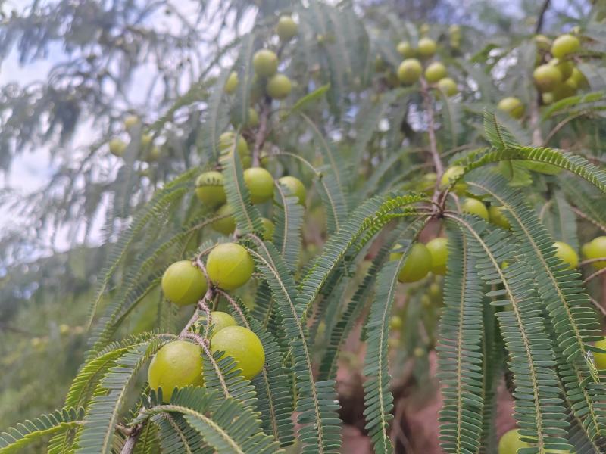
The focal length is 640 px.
Query: Which is the closer of the two, the surface at x=157, y=380 or the surface at x=291, y=314?
Result: surface at x=157, y=380
Query: How far does the surface at x=526, y=300 lie from the point of view of this shot, in centimetres?
Result: 27.7
Query: Let me know whether the green fruit at x=176, y=368 is farther from the camera than 40 centimeters. Answer yes or no.
Result: no
Query: how far away is the surface at x=509, y=284 from the camera in this shot
Measure in centimetres.
Result: 28.3
Query: Estimate, in the real 3D scene, the distance from the surface at x=291, y=314 to the green fruit at x=176, y=368. Measure in centimetres.
Result: 6.0
Query: What's the 3D distance the surface at x=526, y=300 to the surface at x=509, y=284, in centimetres?
Result: 1.0
